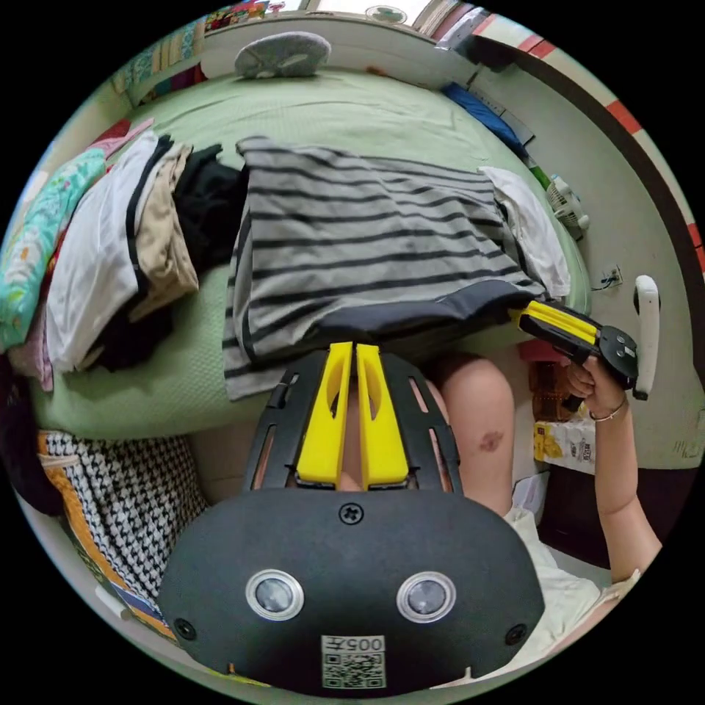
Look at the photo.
> Which is the closer of the two, point (501, 197) or point (192, 379)?
point (192, 379)
> the depth at point (424, 229)? Use centimetres.
27.2
> Give an estimate of the distance between point (192, 379) and point (199, 383). Use centimetres.
1.1
